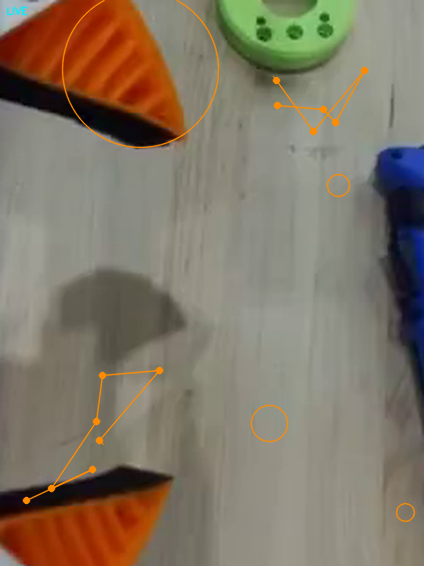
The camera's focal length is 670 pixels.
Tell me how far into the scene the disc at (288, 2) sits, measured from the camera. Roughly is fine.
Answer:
0.43m
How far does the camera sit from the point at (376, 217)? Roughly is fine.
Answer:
0.41m
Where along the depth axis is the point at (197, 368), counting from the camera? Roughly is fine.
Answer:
0.39m
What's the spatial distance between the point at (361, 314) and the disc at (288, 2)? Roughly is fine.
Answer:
0.21m
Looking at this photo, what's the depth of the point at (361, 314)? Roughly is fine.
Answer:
0.40m
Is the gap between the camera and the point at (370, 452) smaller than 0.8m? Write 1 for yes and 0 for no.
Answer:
1
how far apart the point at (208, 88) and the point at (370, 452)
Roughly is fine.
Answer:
0.24m
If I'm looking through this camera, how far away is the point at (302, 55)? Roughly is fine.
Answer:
0.41m
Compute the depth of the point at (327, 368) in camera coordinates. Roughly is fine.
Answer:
0.40m
